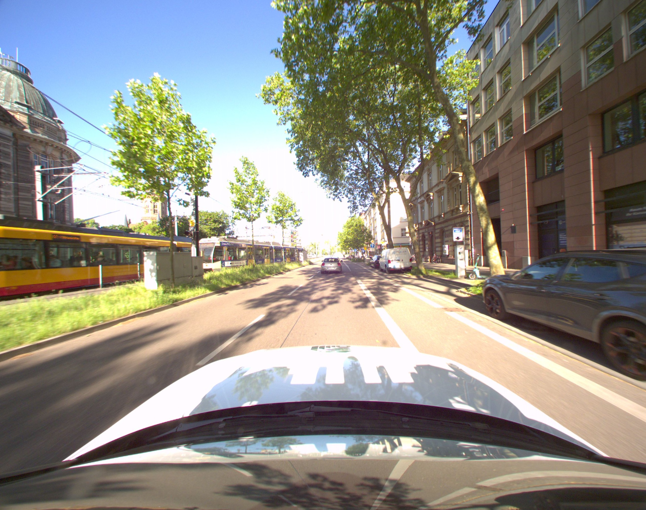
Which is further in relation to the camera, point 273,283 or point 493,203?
point 493,203

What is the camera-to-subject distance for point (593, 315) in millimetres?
3326

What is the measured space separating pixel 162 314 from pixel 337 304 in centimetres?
482

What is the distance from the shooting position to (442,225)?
1100 inches

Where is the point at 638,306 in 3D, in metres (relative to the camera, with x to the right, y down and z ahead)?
(3.59, 0.61, 2.79)

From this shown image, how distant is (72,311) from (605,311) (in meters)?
9.96

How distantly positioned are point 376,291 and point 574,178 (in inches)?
455

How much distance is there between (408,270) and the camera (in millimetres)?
17796

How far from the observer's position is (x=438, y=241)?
29114 millimetres

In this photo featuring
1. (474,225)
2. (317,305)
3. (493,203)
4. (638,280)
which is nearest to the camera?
(638,280)

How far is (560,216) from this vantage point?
1340 centimetres

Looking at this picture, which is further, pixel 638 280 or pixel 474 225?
pixel 474 225

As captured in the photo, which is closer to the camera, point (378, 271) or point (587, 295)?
point (587, 295)

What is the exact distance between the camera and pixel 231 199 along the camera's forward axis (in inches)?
714

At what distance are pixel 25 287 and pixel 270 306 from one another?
11.4 meters

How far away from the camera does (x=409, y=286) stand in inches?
449

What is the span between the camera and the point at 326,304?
7284 millimetres

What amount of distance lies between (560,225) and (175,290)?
19.6 meters

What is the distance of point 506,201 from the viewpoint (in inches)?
662

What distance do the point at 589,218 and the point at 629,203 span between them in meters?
1.28

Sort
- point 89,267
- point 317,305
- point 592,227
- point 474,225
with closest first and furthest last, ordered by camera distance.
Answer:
point 317,305
point 592,227
point 89,267
point 474,225

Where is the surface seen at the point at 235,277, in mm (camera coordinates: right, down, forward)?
(-4907, 1246, 12916)

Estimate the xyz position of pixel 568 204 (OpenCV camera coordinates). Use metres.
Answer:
(12.20, -2.44, 12.24)
